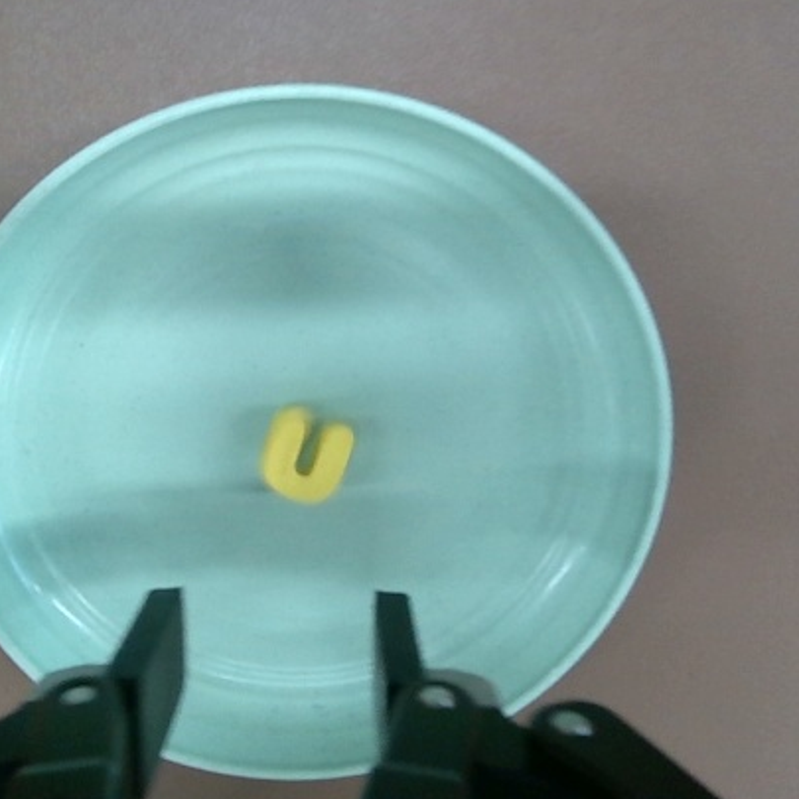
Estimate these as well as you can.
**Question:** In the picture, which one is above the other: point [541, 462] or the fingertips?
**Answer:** point [541, 462]

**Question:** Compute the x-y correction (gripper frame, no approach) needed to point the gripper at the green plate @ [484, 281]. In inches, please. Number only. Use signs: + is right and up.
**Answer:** 2.1, 3.0

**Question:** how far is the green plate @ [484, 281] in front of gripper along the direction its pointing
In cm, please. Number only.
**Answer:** 5.9

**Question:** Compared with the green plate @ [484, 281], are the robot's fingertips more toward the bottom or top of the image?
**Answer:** bottom

